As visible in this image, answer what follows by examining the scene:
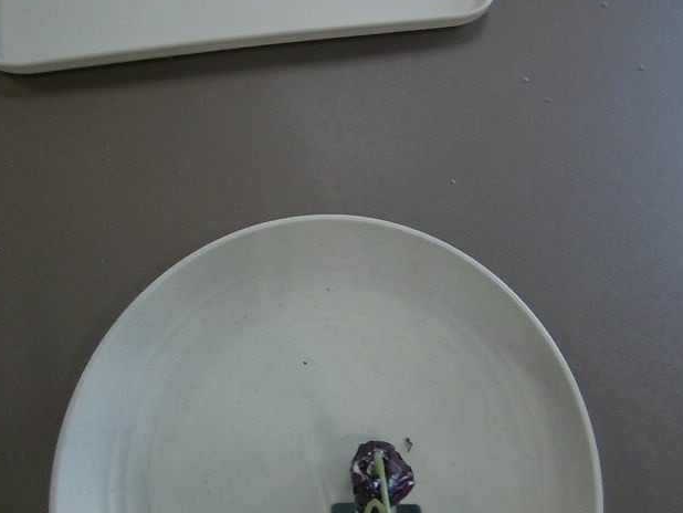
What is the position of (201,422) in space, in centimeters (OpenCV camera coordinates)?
(-5.8, 6.9, 21.2)

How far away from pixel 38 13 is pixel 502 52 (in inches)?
10.75

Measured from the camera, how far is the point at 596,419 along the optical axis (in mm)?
230

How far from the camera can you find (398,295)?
0.237 metres

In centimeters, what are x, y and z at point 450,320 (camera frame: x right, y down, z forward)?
(4.9, 2.9, 23.2)

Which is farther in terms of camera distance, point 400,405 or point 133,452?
point 400,405

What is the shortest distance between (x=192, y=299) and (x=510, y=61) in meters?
0.234

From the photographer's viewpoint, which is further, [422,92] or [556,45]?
[556,45]

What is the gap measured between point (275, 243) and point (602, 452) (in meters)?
0.170

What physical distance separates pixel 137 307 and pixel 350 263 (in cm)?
9.2

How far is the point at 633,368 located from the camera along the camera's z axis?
0.241m

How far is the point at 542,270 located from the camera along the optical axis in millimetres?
257

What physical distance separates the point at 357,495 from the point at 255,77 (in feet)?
0.727

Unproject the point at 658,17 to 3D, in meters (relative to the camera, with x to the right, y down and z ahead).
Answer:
(0.210, -0.159, 0.340)

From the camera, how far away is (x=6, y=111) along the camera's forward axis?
0.268 metres

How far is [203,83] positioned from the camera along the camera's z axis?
286 mm

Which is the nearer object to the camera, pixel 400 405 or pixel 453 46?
pixel 400 405

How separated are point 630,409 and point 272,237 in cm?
17.9

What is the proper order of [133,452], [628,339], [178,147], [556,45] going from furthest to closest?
[556,45] → [178,147] → [628,339] → [133,452]

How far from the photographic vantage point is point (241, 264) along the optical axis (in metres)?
0.223

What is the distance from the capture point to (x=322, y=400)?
0.220 metres

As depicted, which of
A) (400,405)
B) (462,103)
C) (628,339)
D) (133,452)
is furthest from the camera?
(462,103)

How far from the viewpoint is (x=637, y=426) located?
23.0 cm
